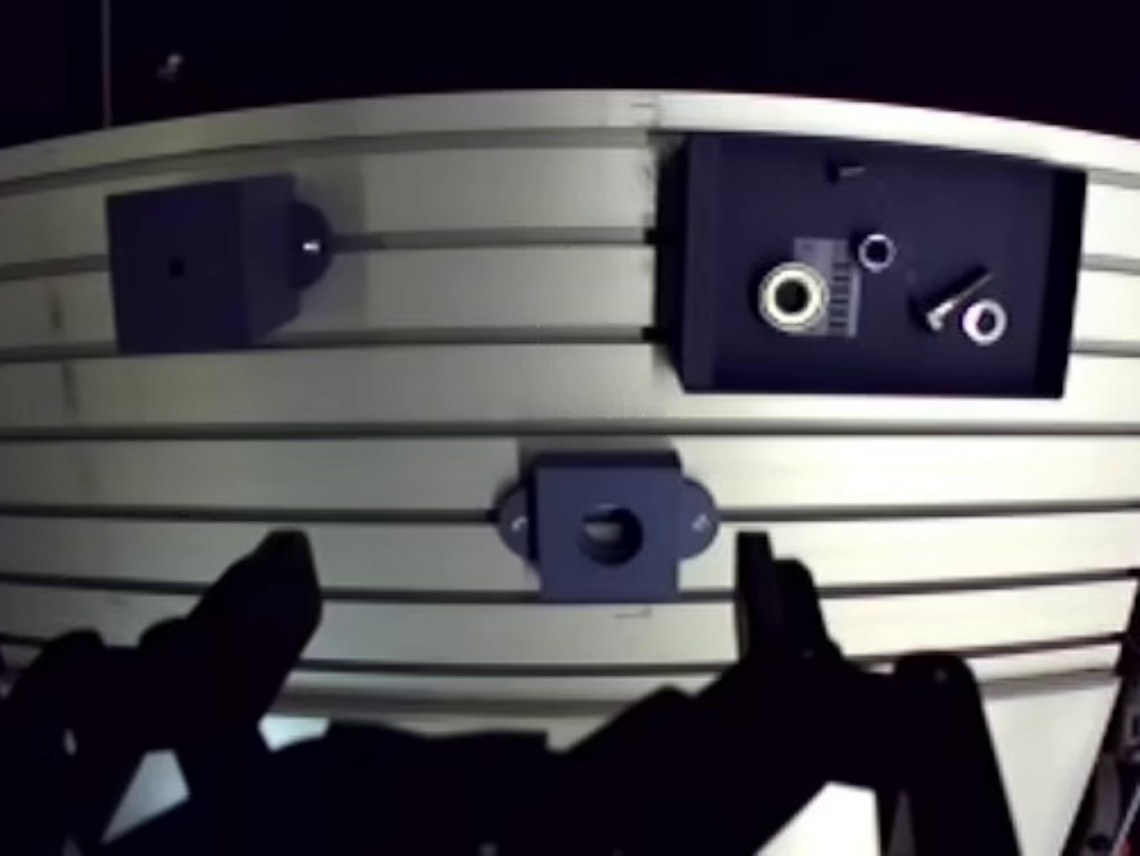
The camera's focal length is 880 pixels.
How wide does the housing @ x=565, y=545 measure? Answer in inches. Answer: 3.2 in
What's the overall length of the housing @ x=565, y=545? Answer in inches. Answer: 4.8 in
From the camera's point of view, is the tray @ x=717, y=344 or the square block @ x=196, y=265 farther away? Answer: the tray
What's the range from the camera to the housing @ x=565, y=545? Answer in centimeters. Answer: 45.1 cm
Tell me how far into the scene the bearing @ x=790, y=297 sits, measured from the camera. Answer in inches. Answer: 17.1 in
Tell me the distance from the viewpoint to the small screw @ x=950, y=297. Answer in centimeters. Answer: 43.7 cm
